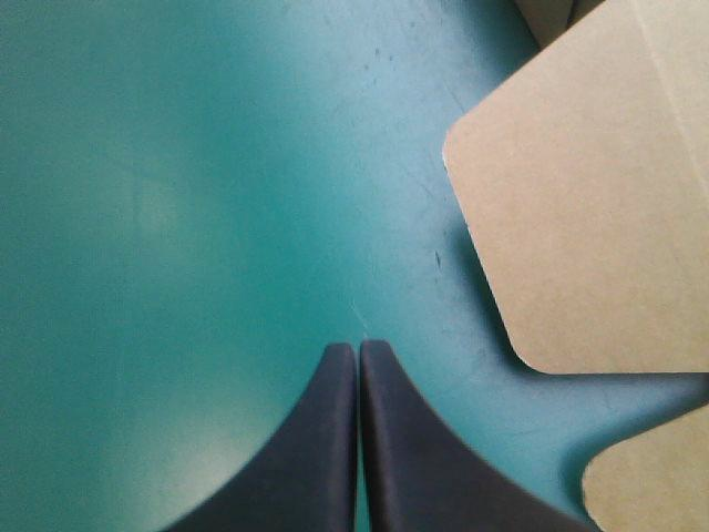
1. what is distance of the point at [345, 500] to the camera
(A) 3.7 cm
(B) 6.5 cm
B
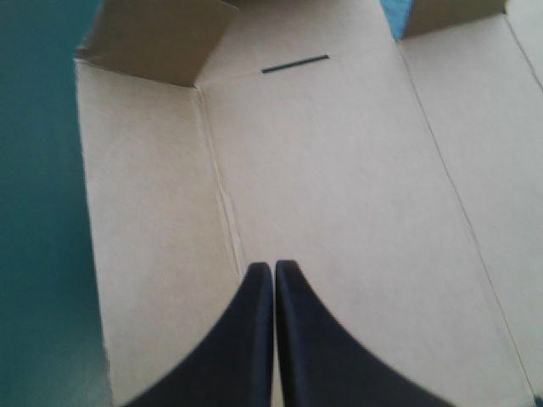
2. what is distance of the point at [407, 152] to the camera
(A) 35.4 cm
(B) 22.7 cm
A
